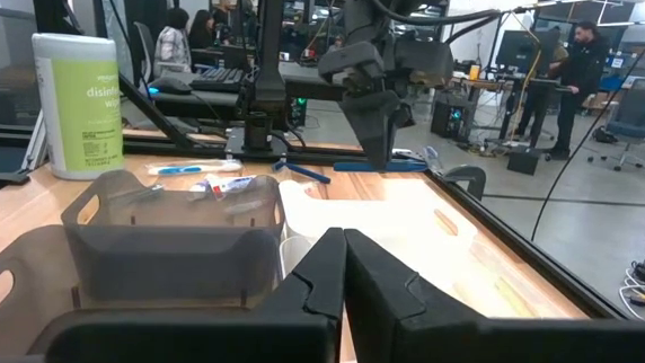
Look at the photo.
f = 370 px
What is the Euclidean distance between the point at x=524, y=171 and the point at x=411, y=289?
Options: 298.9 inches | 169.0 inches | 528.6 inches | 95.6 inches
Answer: 169.0 inches
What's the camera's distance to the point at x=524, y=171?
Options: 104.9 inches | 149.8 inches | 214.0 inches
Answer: 149.8 inches
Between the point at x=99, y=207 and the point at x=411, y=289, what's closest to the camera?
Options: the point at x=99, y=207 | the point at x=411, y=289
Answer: the point at x=411, y=289
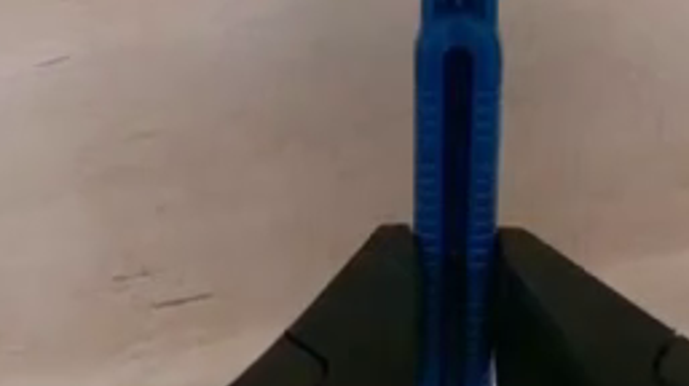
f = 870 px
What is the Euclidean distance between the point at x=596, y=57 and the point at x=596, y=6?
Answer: 0.3 inches
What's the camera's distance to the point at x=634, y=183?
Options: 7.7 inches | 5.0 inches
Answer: 5.0 inches
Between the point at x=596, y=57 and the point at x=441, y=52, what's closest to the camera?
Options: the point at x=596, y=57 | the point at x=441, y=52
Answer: the point at x=441, y=52
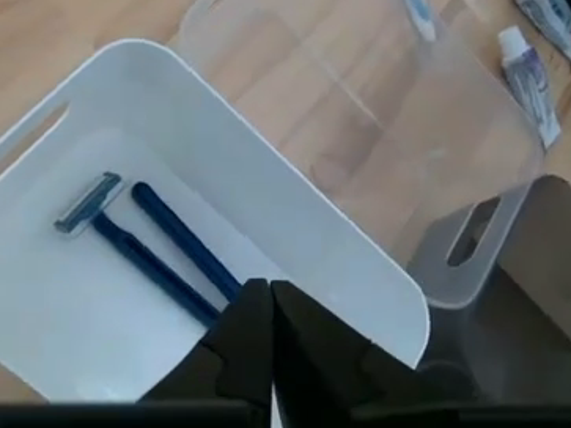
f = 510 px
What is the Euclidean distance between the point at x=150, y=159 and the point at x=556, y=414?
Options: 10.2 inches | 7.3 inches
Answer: 10.2 inches
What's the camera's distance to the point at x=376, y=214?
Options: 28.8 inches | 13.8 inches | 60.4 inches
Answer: 13.8 inches
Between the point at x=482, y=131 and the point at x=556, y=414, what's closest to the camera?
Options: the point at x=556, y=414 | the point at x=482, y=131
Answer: the point at x=556, y=414
